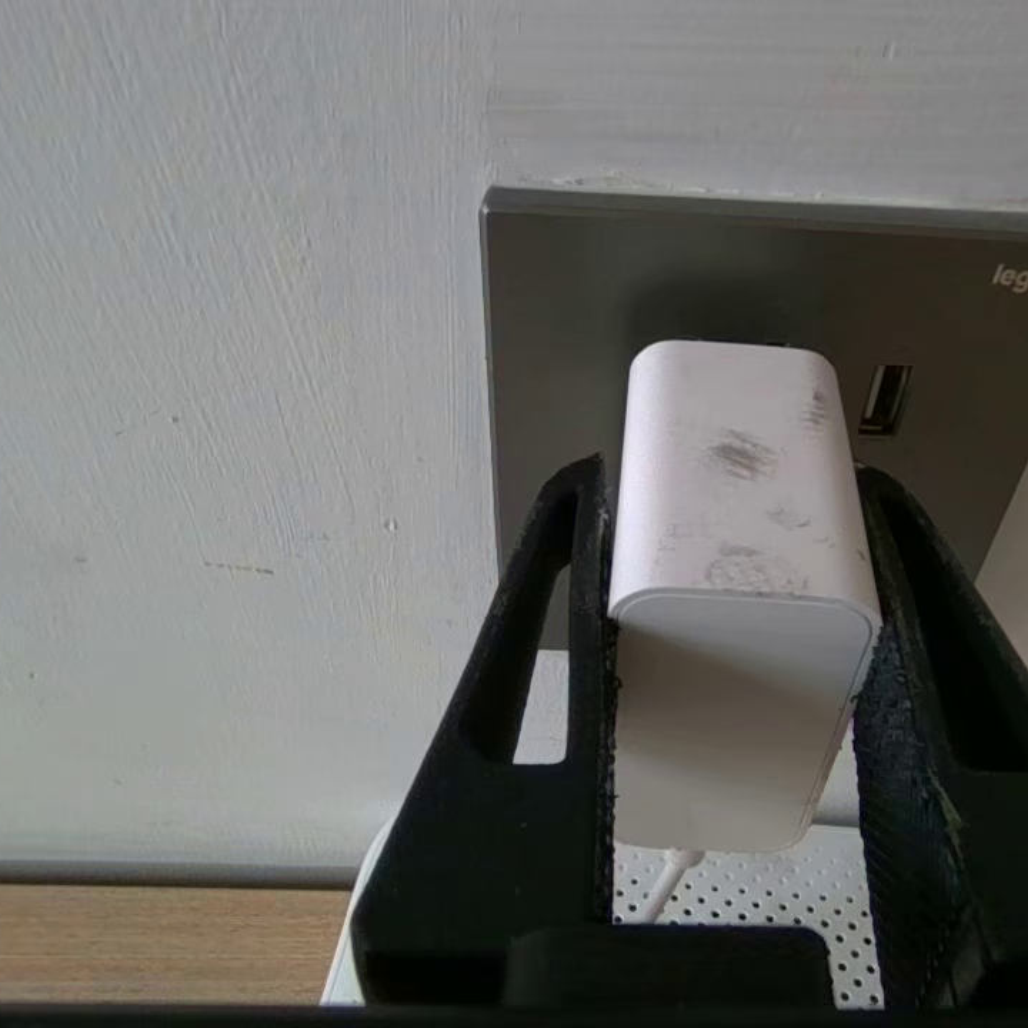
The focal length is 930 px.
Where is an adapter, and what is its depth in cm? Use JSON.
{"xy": [733, 499], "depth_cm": 10.7}
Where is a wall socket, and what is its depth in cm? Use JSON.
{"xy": [941, 329], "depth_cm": 13.5}
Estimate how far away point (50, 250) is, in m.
0.135
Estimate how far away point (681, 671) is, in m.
0.108
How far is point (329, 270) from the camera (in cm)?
13.7
